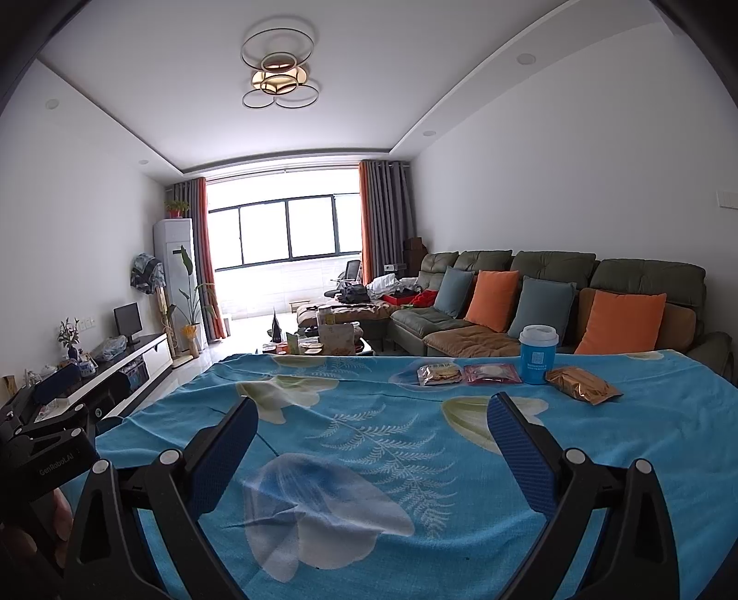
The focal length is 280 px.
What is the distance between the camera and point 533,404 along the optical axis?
29.5 cm

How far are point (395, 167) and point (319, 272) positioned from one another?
215.3cm

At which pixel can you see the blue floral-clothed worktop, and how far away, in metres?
[351, 415], 0.326 metres

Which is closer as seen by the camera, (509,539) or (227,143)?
(509,539)

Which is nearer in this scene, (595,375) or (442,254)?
(595,375)

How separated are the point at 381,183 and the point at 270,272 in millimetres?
2301

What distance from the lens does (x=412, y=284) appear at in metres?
3.019

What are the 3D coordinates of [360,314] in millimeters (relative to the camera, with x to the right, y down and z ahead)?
(-87, -40, 2460)

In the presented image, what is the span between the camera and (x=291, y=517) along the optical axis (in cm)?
17.1

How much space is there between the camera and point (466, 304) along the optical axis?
207.1 centimetres

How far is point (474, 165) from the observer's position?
2290 mm

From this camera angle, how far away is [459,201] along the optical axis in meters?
2.656

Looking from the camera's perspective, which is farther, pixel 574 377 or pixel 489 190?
pixel 489 190

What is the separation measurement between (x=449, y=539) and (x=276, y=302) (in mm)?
4774

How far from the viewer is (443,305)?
7.305ft

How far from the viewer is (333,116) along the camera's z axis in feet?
7.379

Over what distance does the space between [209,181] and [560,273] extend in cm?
421.9

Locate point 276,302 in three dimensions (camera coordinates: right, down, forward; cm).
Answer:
(-158.7, -28.1, 460.7)
